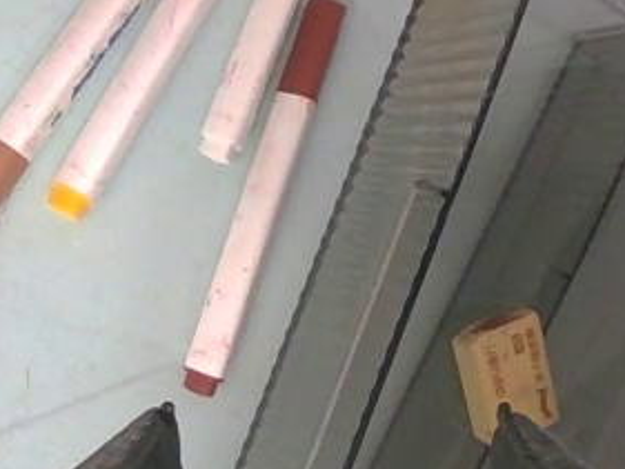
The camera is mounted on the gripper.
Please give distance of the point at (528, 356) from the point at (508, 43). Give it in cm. Somewhere around 9.0 centimetres.
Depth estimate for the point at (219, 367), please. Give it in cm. The depth is 28.1 centimetres.
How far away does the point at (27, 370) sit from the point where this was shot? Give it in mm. 268 millimetres or so.
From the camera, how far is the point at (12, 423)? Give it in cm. I'd estimate 26.7 centimetres.
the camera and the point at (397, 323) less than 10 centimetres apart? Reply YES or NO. NO.
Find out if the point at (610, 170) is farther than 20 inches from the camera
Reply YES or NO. NO.
